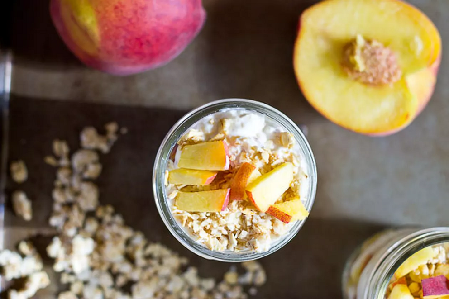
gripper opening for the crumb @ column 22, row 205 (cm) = 1
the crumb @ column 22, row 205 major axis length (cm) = 2
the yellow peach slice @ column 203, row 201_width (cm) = 1
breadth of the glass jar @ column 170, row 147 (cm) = 8
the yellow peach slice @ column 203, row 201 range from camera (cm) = 36
